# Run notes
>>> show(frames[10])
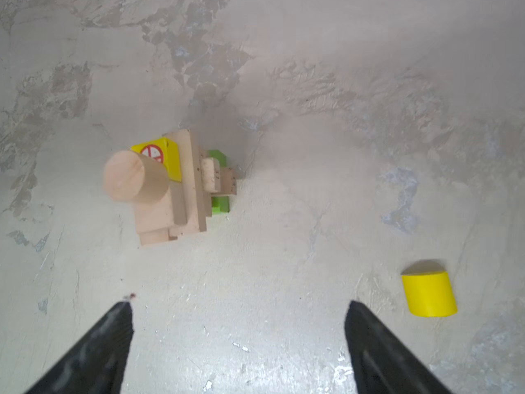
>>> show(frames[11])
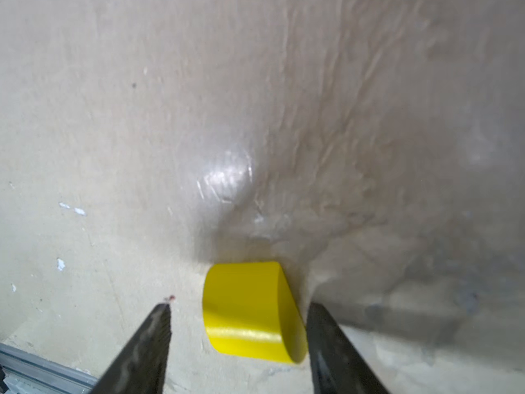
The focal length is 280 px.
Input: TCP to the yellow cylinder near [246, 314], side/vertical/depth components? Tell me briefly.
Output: Estimate: 3 millimetres right, 7 millimetres up and 2 millimetres back.
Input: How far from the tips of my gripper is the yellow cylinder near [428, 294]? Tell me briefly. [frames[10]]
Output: approx 209 millimetres
